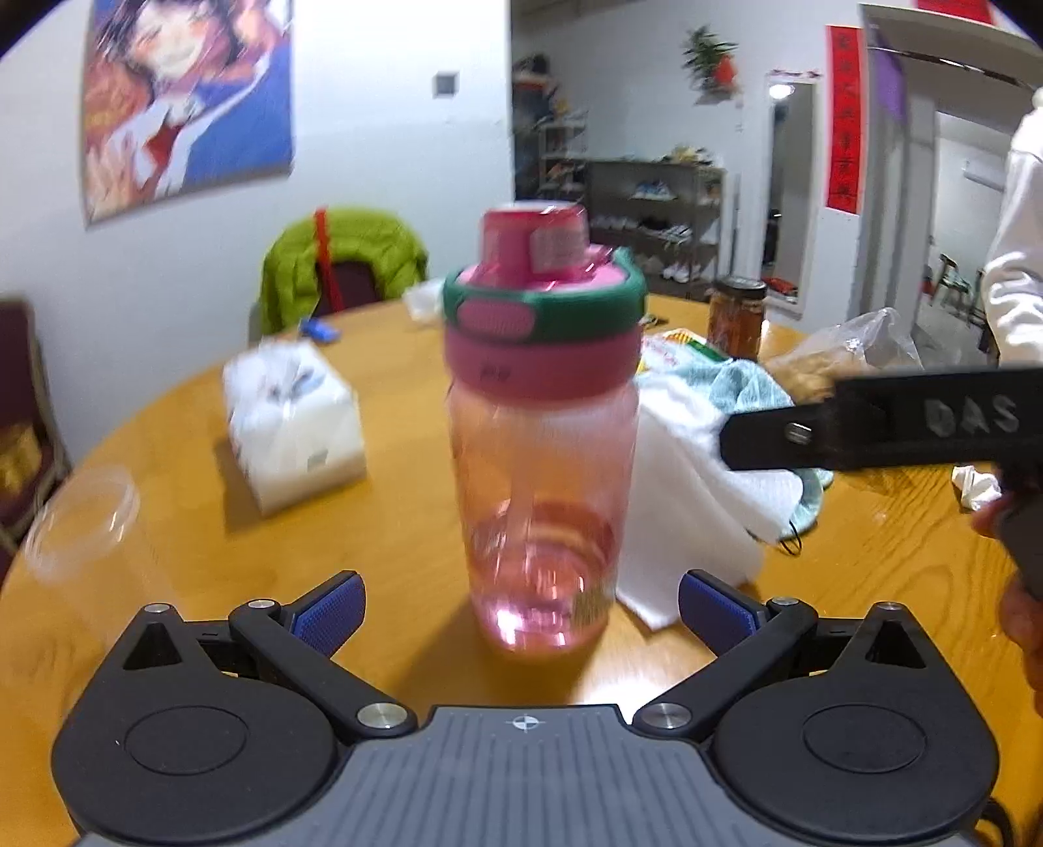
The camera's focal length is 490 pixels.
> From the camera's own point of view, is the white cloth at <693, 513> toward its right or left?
right
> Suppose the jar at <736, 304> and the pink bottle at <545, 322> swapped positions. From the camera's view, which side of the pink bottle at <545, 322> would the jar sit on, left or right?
left
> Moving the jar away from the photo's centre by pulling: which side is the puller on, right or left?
right
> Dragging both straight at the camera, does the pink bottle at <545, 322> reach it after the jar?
no
